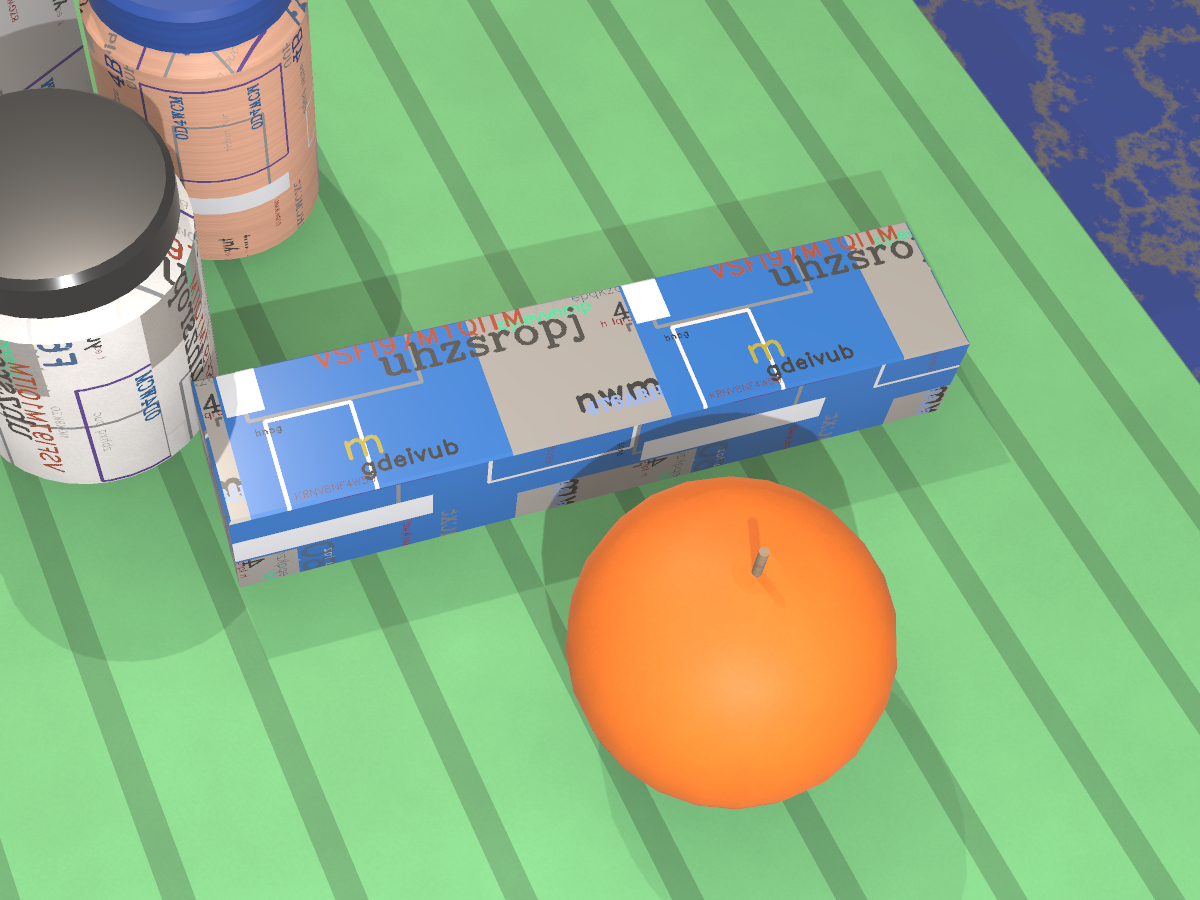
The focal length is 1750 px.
Operator: Tell me the distance from the camera to the box located at x=571, y=399.
Robot: Approximately 47.4 cm.
Operator: Tell me the distance from the camera to the spot at pixel x=238, y=512.
Robot: Approximately 44.7 cm.
Operator: what is distance of the spot at pixel x=191, y=245 to the camera
Robot: Approximately 44.3 cm.
Operator: How far does the spot at pixel x=632, y=196 lie from the point of view of this shot?
Robot: Approximately 56.0 cm.
Operator: How far is the spot at pixel x=419, y=661 from where the picture was taken?
Robot: Approximately 47.1 cm.
